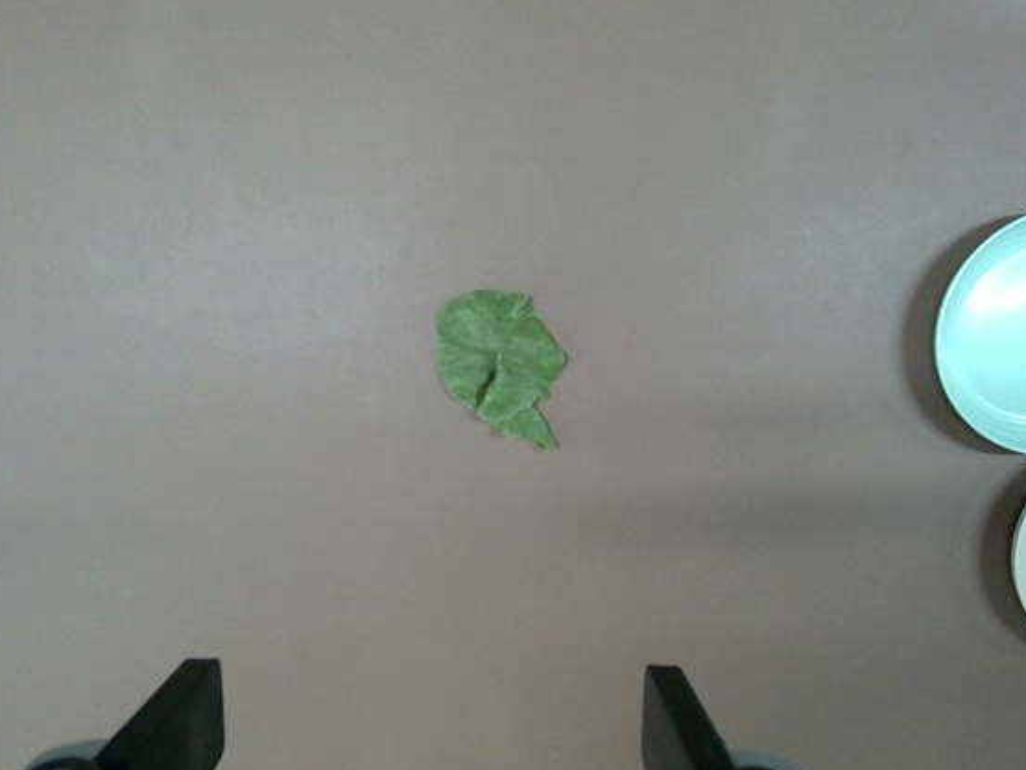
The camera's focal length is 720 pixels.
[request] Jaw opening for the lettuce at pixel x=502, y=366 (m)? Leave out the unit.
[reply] 0.108
